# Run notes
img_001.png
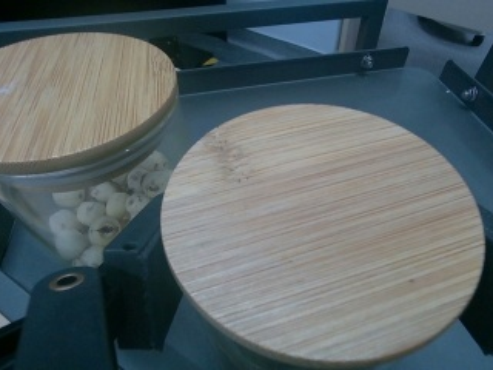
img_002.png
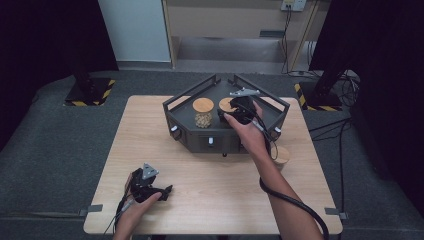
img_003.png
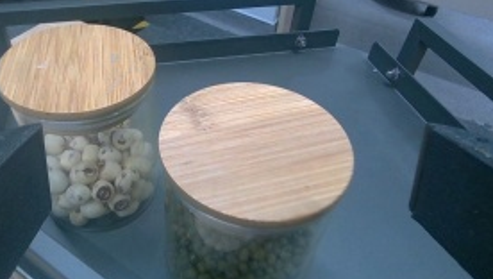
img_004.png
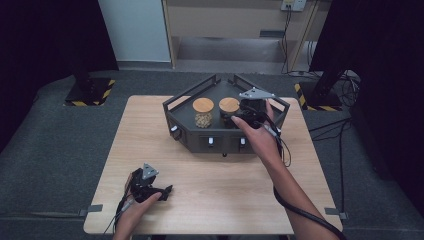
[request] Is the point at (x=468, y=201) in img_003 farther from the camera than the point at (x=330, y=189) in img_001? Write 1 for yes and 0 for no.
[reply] 1
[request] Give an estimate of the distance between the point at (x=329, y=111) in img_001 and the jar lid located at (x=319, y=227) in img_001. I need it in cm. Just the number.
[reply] 3.1
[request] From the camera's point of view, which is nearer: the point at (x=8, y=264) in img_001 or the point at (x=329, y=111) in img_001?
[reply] point at (x=329, y=111) in img_001
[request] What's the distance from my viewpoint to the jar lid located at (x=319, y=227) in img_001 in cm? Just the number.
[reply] 5.8
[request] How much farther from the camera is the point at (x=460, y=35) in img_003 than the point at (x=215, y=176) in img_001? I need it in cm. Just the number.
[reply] 183.0
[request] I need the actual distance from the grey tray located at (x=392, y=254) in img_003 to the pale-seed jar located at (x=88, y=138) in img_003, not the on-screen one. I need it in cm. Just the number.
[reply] 15.0
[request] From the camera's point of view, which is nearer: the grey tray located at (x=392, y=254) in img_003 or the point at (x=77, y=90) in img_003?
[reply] point at (x=77, y=90) in img_003
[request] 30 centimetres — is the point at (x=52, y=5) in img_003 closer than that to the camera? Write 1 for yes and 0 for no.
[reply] 1
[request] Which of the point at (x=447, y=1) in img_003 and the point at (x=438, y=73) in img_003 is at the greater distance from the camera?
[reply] point at (x=438, y=73) in img_003
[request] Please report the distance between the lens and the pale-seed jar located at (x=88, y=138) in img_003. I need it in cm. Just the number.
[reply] 14.3
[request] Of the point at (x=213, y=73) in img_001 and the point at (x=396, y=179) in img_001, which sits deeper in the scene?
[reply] point at (x=213, y=73) in img_001
